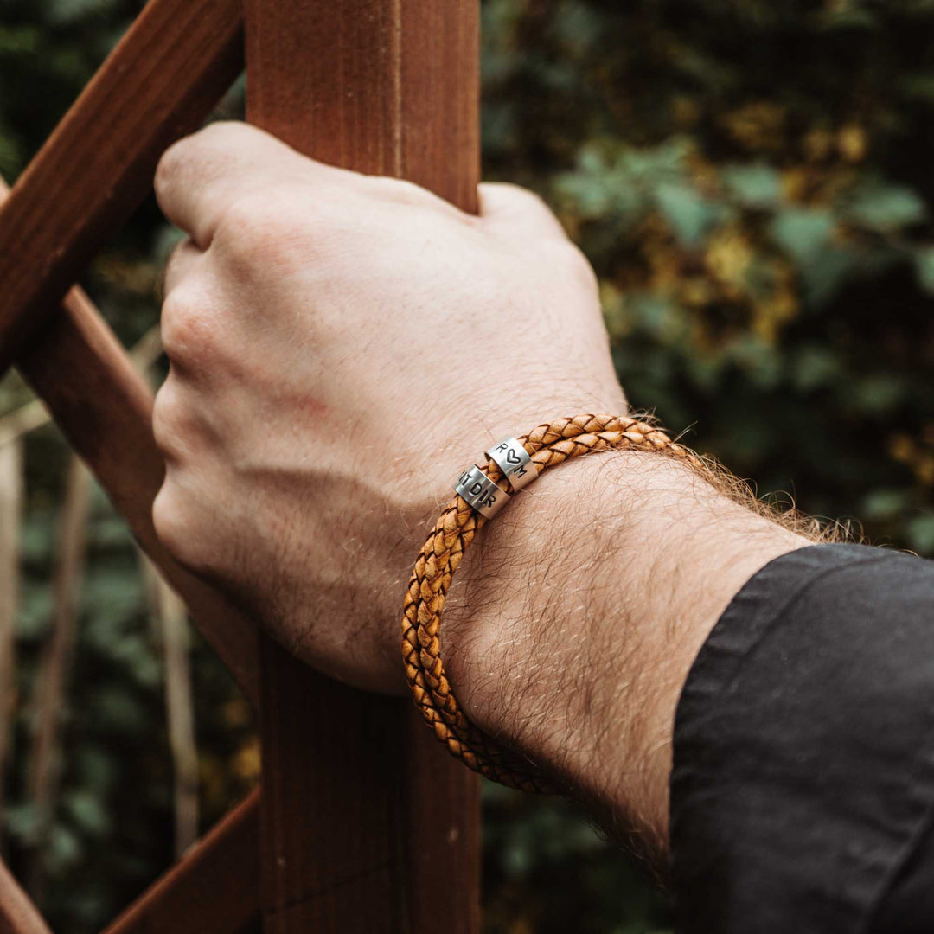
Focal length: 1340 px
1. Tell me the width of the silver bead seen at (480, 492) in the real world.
about 6mm
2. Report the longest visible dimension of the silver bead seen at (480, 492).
about 10mm
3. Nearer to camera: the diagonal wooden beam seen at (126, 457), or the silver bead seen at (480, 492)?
the silver bead
